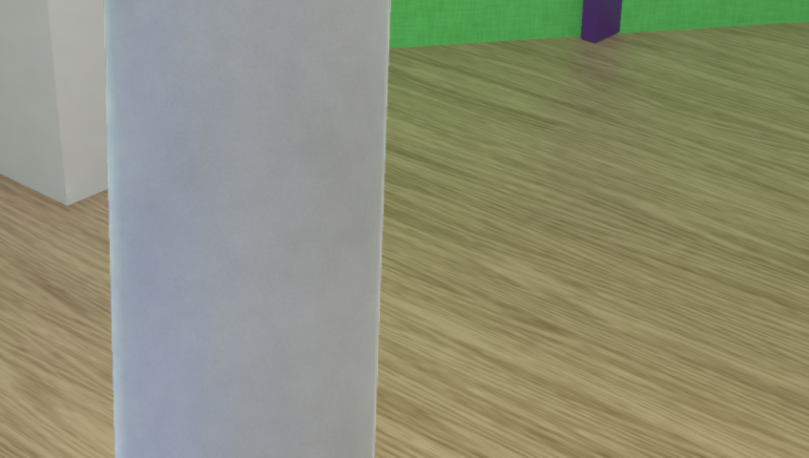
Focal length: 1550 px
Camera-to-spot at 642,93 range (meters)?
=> 3.48 m
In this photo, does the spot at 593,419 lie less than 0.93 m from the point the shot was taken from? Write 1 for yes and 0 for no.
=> 0
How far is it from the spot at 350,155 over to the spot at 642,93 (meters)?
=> 3.12 m
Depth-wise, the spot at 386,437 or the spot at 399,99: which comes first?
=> The spot at 386,437
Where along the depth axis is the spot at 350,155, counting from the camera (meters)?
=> 0.42 m
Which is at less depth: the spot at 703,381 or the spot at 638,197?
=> The spot at 703,381
